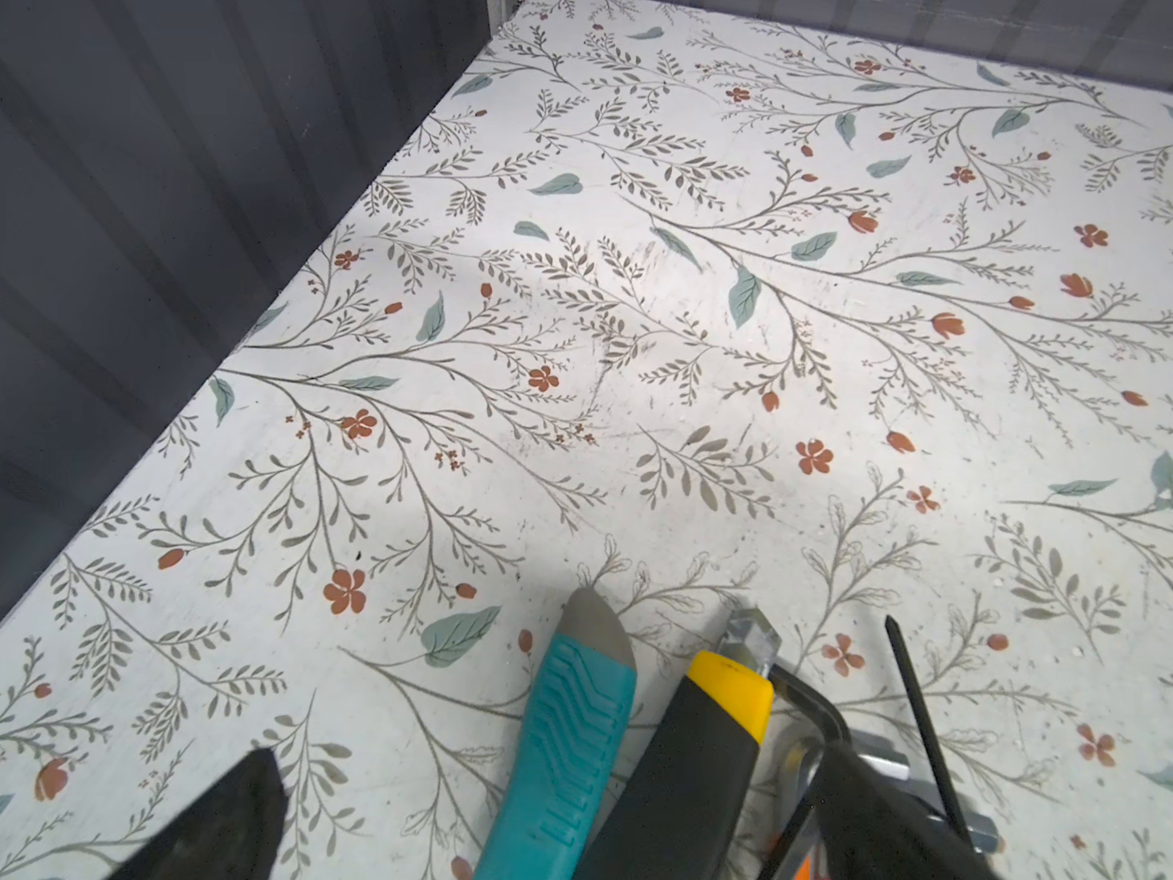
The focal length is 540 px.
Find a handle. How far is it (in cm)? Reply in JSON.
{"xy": [585, 686], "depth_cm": 19.0}
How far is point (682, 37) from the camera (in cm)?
39.4
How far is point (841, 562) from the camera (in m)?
0.220
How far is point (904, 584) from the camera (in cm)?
21.4
